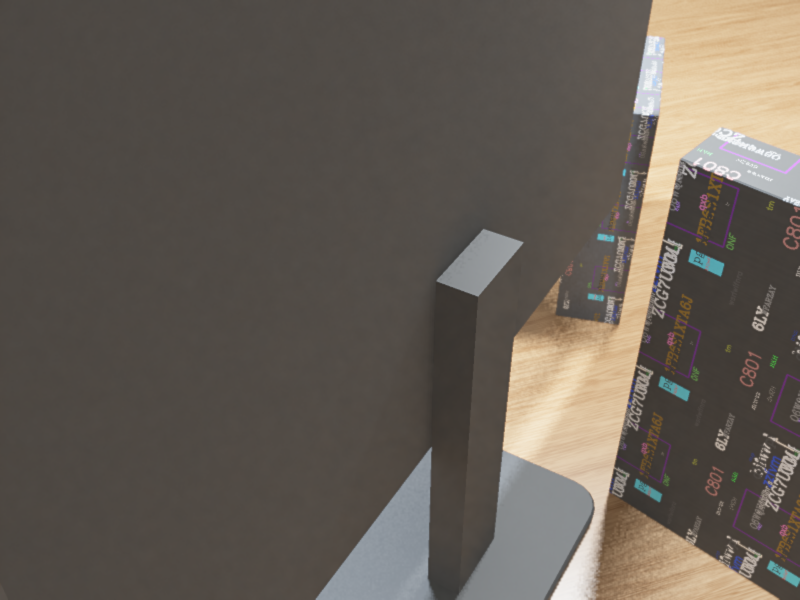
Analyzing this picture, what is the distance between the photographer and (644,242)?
3.291 ft

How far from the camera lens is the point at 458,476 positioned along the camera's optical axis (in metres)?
0.591

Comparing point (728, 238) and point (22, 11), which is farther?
point (728, 238)

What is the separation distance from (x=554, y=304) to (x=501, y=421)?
1.085 ft

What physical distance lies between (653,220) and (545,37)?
54.4cm

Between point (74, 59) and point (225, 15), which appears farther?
point (225, 15)

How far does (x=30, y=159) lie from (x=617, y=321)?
2.371 feet

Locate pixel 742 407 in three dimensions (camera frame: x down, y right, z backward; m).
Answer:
(0.069, 0.220, -0.613)

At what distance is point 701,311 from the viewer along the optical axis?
599mm

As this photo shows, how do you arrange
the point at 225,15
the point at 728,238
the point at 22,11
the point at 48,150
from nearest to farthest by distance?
1. the point at 22,11
2. the point at 48,150
3. the point at 225,15
4. the point at 728,238

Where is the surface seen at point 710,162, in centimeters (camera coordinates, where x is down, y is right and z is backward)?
(-7.9, 17.9, -55.1)

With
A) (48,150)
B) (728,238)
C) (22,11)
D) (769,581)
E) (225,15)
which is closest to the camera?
(22,11)

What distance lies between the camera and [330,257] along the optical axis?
398mm

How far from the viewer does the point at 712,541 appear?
2.275 feet

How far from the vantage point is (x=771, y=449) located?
613mm

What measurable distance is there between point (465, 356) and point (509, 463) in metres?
0.258

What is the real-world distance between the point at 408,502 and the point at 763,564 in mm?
257

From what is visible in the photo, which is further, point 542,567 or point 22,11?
point 542,567

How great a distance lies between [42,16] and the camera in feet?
0.760

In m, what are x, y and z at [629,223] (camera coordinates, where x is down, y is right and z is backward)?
(-0.066, 0.199, -0.829)

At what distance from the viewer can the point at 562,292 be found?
893 mm

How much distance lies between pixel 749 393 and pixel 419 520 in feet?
0.846

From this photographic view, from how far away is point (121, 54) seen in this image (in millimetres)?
258
